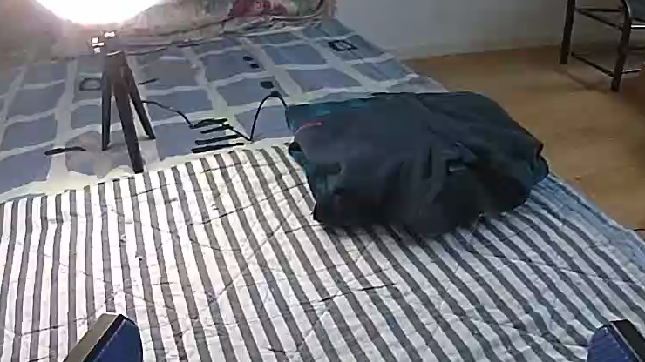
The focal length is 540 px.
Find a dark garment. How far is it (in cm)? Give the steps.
Location: (420, 164)
Edge pixels: (304, 174), (543, 154)
Span in pixels = √((543 - 304)² + (174 - 154)²) = 240 px
Actual span ≈ 31.2 cm
Depth = focal length · actual span / span in pixels = 540 · 31.2 / 240 = 70.2 cm
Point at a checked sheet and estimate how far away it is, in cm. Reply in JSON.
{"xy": [185, 81], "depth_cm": 106.7}
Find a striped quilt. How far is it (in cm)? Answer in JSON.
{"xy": [272, 359], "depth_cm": 46.7}
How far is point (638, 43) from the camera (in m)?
2.123
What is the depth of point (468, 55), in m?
2.190
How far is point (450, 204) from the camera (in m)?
0.616
